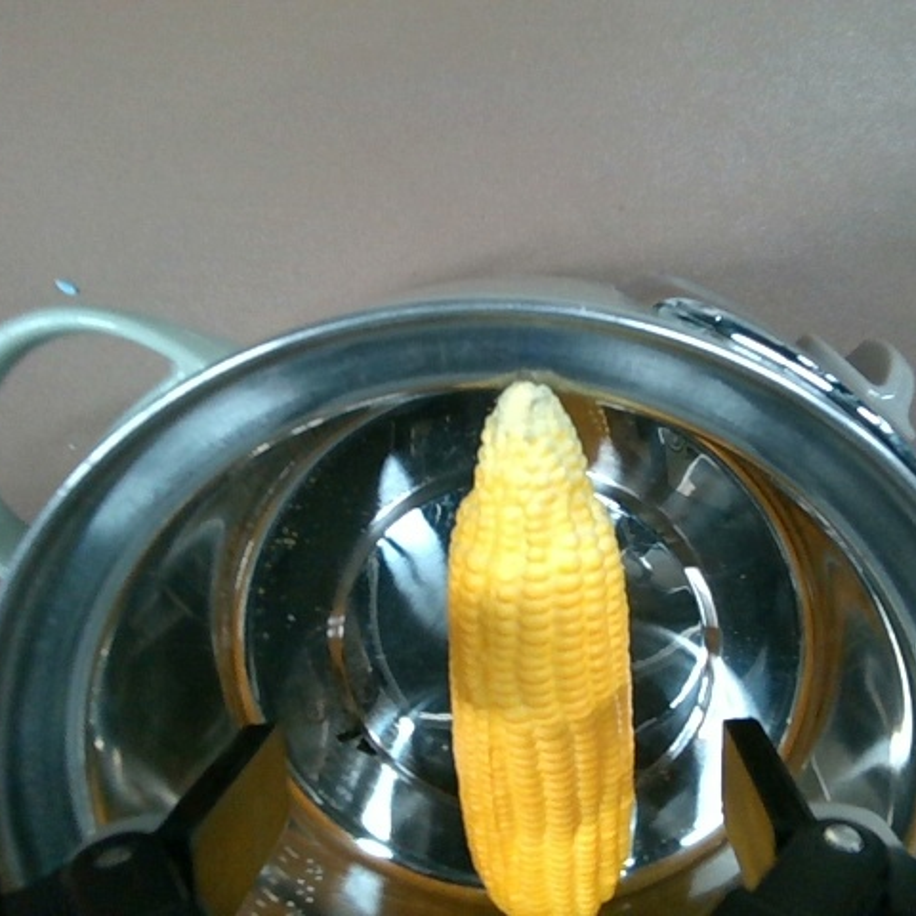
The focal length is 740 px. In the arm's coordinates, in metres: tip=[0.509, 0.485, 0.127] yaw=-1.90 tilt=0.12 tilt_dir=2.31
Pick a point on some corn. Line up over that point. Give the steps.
Corn: pixel (541, 714)
Where the gripper would land: (513, 701)
Gap right in the image ≈ 0.006 m
Gap up in the image ≈ -0.003 m
Image right, in the arm's axes = (cos(yaw), sin(yaw)) = (cos(-1.90), sin(-1.90)) = (-0.323, -0.946)
Image up, in the arm's axes = (-sin(yaw), cos(yaw)) = (0.946, -0.323)
Move = gap right × image right + gap up × image up = 0.006 × (-0.323, -0.946) + (-0.003) × (0.946, -0.323) = (-0.005, -0.005) m
Target = tip + move = (0.509, 0.485) + (-0.005, -0.005) = (0.504, 0.480) m
Length of the move = √((-0.005)² + (-0.005)²) = 0.007 m
Lined up already (within 0.02 m)? 0.007 < 0.02, so yes
